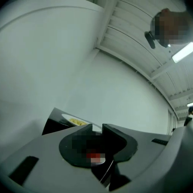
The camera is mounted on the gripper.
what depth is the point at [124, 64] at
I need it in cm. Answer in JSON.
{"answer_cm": 141.1}
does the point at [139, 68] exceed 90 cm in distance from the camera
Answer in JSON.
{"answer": true}
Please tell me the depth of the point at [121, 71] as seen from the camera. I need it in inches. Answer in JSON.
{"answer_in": 51.3}
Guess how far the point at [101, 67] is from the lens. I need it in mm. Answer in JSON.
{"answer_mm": 1194}
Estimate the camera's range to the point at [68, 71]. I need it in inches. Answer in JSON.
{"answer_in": 29.5}
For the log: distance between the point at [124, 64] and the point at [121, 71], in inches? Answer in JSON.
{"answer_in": 13.3}
